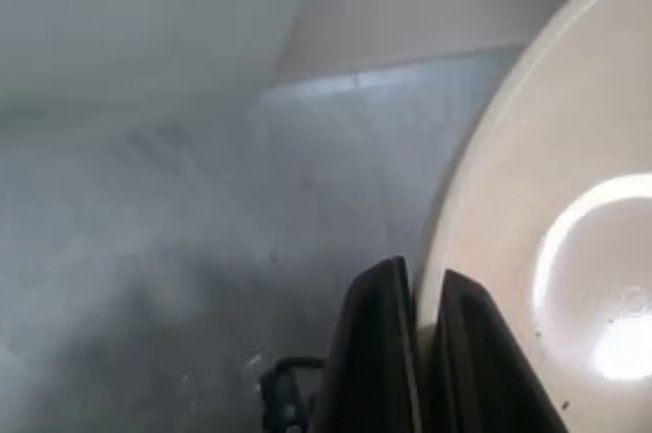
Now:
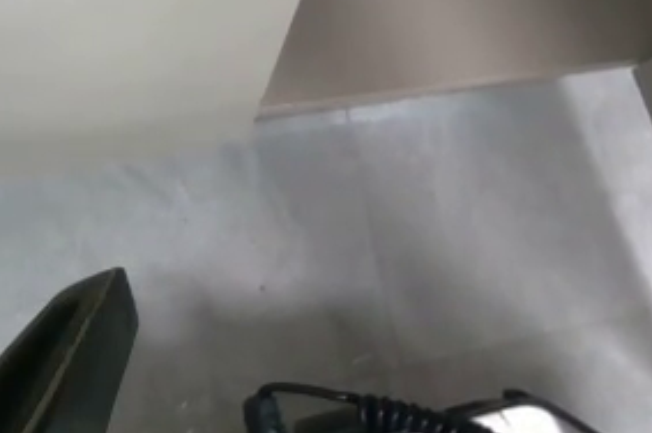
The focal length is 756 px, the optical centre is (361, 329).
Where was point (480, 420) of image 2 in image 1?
hidden
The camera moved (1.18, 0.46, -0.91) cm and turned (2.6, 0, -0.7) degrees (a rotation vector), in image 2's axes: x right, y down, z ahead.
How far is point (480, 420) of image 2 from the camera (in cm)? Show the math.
In image 1: hidden, so can't triangulate
Depth ≈ 50.8 cm
